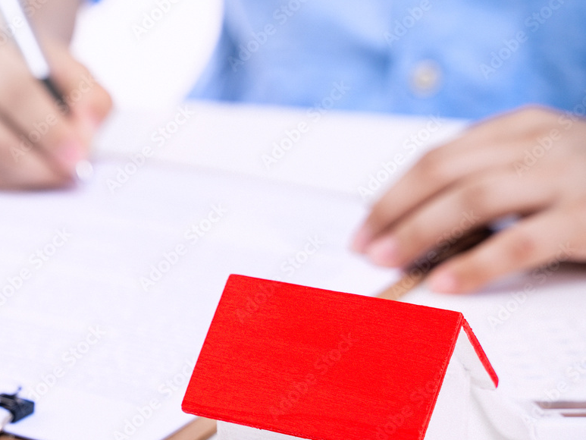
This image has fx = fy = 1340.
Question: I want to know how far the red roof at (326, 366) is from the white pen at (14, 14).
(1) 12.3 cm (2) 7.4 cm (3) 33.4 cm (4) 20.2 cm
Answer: 3

